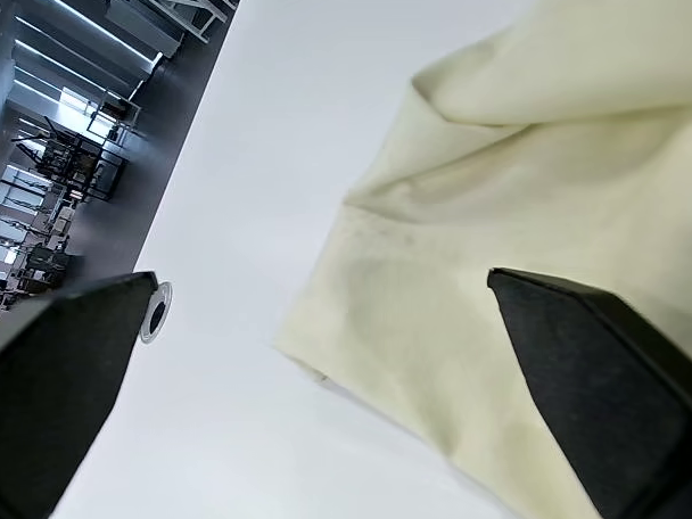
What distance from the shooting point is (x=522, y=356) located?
81mm

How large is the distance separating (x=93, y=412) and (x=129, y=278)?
3.1 cm

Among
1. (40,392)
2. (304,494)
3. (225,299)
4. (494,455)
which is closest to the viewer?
(40,392)

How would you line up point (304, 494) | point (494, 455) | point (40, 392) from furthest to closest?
1. point (304, 494)
2. point (494, 455)
3. point (40, 392)

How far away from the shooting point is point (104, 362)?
0.075 metres

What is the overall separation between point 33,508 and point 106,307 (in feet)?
0.122

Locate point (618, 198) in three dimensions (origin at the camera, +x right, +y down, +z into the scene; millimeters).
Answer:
(88, -20, 112)

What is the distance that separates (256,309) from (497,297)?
0.188 metres

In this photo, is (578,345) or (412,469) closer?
(578,345)

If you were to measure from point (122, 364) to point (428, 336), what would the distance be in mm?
101

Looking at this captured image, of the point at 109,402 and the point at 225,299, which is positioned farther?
the point at 225,299

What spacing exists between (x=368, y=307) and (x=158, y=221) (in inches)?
17.02

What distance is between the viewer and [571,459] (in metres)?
0.067

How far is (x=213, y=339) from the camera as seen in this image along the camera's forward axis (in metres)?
0.277

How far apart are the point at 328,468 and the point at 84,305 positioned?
4.77 inches

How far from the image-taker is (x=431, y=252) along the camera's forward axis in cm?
14.9

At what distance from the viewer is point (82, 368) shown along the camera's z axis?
2.69 inches

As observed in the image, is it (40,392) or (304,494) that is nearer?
(40,392)

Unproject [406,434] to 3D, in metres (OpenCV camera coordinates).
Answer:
(0.023, 0.065, 0.126)

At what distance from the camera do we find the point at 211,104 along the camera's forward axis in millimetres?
545

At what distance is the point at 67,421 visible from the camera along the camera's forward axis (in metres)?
0.064

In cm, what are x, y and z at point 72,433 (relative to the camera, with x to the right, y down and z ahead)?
(-5.3, 3.3, 6.5)

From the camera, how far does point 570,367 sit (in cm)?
6.3
